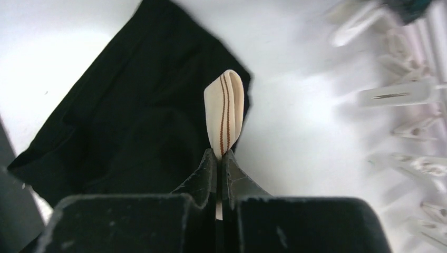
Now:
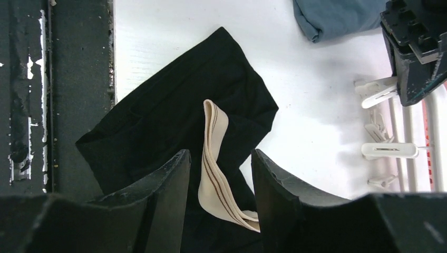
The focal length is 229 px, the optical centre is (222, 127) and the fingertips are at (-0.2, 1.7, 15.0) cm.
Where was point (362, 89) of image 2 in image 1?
[334, 16]
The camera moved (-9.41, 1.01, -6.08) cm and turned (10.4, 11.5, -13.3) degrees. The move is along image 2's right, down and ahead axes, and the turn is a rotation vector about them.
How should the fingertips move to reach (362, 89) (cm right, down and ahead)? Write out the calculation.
Match in image 1: (334, 16)
Lens distortion: small
Corrected for the turn = (334, 16) rotated by (-10.4, -11.5, 13.3) degrees = (292, 89)
Parallax in x = 292 − 362 = -70 px
Pixels from centre = 292 − 222 = 70 px
Depth = (focal length × move right − pixels from centre × move ahead) ÷ parallax = (229 × (-9.41) − 70 × (-6.08)) ÷ (-70) = (-2154.89 − (-425.6)) ÷ (-70) = -1729.29 ÷ (-70) = 24.7 cm
Right of the camera ≈ 15.3 cm
Down from the camera ≈ -4.1 cm
From the fingertips = (right, down, depth) − fingertips = (15.3, -4.1, 24.7) − (-0.2, 1.7, 15.0) = (15.5, -5.8, 9.7) cm
Between the fingers? no
